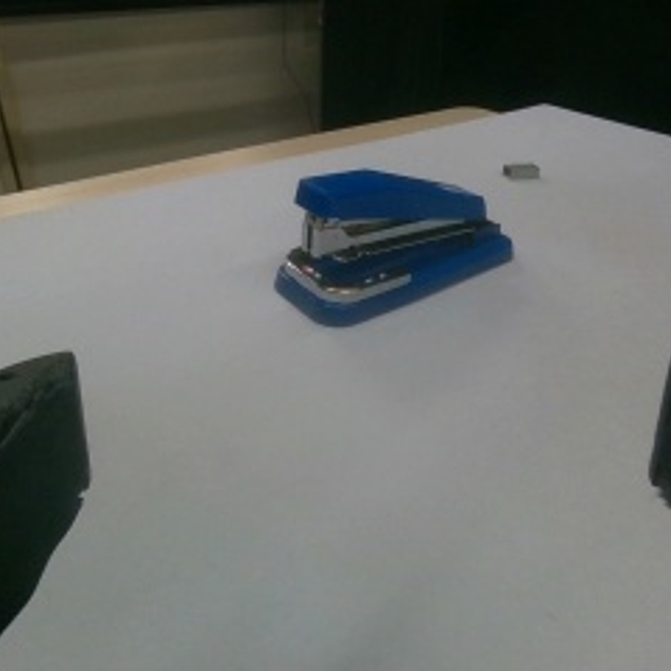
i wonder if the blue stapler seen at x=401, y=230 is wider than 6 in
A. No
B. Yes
A

